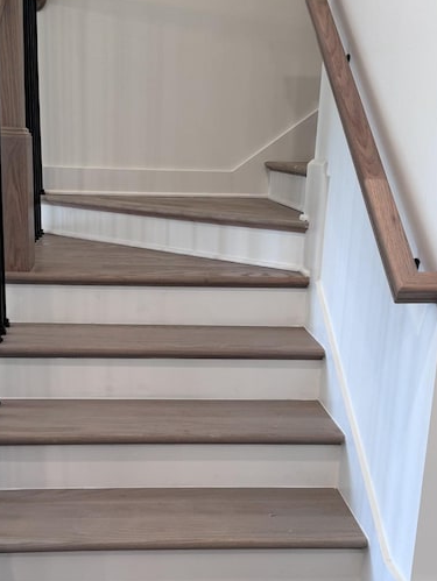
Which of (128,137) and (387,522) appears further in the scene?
(128,137)

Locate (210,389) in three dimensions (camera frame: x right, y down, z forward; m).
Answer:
(-0.03, 0.31, 2.15)

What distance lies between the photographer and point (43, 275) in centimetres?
224

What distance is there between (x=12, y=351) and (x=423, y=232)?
3.91 feet

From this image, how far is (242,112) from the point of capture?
321 cm

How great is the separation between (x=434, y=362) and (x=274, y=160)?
76.9 inches

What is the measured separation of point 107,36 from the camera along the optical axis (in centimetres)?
308

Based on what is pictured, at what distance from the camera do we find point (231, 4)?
312 centimetres

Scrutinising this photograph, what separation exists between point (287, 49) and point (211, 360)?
1701 mm

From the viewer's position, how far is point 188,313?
2.33 meters

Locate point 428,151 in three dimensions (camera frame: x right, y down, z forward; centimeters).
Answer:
(44, -29, 151)

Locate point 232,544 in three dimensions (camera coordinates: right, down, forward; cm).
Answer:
(3, 63, 171)

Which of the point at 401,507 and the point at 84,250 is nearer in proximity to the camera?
the point at 401,507

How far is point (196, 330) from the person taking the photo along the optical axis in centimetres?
228

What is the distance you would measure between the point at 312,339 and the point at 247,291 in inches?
10.5

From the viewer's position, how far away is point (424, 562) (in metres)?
1.56

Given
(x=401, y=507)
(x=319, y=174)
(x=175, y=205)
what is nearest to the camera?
(x=401, y=507)

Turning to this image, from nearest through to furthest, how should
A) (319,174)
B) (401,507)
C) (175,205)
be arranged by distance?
(401,507), (319,174), (175,205)

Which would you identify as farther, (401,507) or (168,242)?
(168,242)

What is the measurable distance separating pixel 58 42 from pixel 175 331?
1563 mm

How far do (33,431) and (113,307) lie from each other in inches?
22.3

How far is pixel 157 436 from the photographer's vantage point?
1.88m

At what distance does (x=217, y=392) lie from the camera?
7.07 feet
